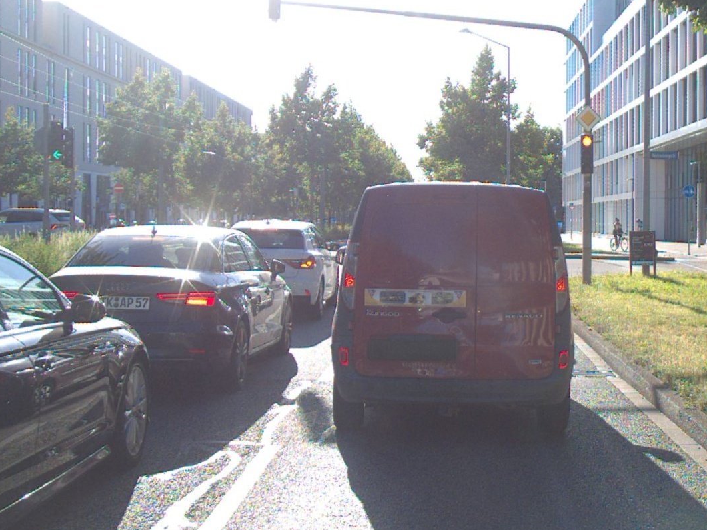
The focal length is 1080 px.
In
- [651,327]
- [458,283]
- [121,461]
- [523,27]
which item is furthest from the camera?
[523,27]

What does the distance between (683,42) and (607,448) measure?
62.9 meters

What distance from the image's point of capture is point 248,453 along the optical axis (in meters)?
7.38

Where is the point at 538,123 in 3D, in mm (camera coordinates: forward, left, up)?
(65275, -11340, 8277)

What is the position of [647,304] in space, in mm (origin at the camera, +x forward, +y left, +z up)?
(17582, -4880, -631)

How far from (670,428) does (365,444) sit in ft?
7.77

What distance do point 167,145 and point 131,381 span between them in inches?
2557

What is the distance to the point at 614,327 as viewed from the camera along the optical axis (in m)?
14.0

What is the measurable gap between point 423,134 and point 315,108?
714 cm

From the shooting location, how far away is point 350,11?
23432 mm

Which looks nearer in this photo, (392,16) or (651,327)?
(651,327)

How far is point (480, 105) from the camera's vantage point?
67.0 meters

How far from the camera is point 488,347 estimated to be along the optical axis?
292 inches

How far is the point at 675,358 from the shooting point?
416 inches

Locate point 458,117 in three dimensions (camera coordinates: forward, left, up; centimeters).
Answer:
(6573, -641, 868)

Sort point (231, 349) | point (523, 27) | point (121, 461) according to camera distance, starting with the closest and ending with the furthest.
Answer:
point (121, 461)
point (231, 349)
point (523, 27)

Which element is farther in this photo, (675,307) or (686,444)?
(675,307)

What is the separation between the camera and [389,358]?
24.8ft

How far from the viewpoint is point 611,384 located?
34.1 feet

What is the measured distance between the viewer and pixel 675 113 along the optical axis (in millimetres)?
68193

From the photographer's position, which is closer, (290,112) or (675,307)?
(675,307)

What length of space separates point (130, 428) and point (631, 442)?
11.3ft

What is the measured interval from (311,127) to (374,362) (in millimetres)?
61525
